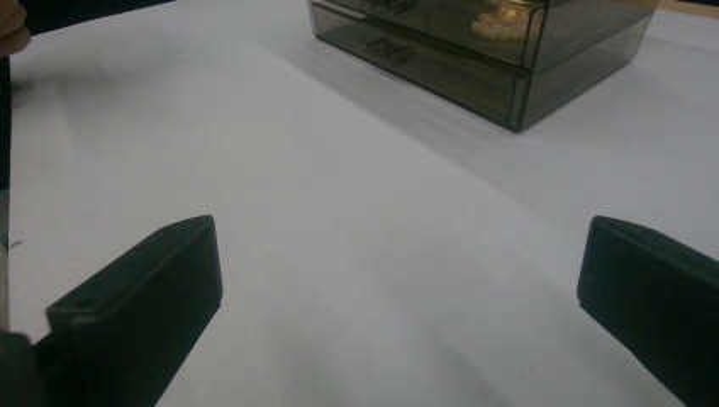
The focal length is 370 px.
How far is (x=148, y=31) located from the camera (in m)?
0.429

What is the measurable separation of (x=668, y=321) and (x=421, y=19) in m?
0.218

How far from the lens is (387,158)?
0.213 metres

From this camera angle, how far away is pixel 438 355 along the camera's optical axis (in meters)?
0.129

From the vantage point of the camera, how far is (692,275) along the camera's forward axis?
0.207 ft

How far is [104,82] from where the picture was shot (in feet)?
1.086

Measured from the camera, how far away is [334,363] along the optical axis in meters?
0.130

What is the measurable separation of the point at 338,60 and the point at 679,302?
0.301 m

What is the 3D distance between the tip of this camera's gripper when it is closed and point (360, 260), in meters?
0.054

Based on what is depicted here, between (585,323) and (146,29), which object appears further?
(146,29)

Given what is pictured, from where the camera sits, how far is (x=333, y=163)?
214 millimetres

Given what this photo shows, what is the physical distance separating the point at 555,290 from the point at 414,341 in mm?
59

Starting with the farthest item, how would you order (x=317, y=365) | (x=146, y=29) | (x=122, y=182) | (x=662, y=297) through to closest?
(x=146, y=29) > (x=122, y=182) > (x=317, y=365) > (x=662, y=297)

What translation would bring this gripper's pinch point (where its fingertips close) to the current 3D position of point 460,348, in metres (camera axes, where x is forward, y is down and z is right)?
(0.018, 0.045, 0.027)

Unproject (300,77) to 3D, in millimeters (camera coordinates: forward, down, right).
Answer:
(301, -103, -48)

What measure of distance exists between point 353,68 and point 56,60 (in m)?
0.323

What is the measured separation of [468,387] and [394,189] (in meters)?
0.101

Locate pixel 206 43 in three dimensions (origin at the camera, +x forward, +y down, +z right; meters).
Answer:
(0.381, -0.166, -0.159)

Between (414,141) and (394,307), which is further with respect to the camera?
(414,141)

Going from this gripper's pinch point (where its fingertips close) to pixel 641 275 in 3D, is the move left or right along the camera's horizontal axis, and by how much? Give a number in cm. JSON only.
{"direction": "right", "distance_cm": 4.7}

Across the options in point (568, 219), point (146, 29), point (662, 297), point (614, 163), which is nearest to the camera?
point (662, 297)

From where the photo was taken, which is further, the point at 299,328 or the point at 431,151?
the point at 431,151

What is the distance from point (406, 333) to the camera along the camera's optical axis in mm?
136

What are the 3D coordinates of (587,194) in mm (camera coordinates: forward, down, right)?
(179, -4, 111)

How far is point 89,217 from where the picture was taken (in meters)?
0.199

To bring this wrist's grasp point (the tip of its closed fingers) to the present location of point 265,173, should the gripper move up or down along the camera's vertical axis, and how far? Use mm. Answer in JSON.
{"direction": "up", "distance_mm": 23}

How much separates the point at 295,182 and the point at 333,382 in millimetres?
111
